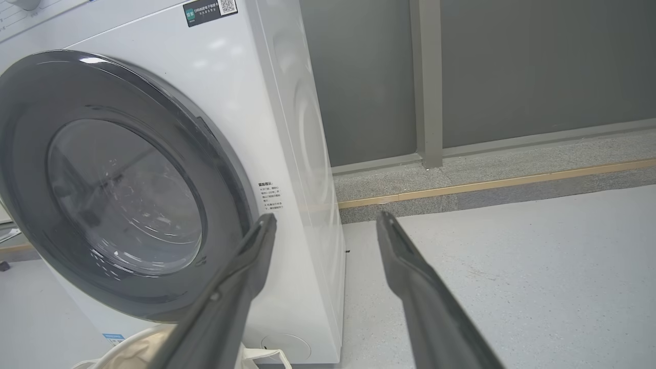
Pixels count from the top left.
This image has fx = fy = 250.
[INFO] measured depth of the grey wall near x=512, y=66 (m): 1.123
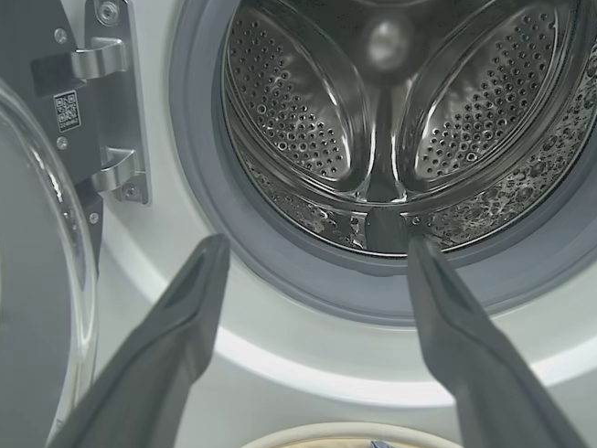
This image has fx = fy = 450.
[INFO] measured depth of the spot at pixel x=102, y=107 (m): 0.296
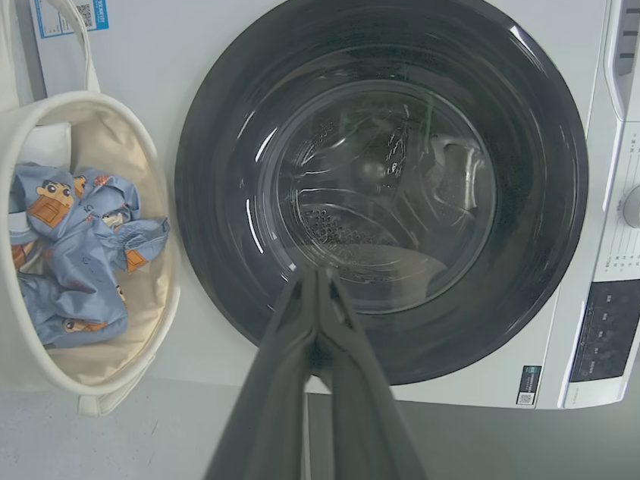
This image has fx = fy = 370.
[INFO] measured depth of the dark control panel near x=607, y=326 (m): 0.456
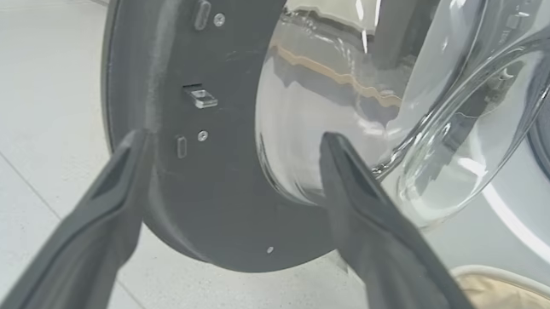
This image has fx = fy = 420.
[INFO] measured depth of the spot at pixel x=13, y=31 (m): 1.519
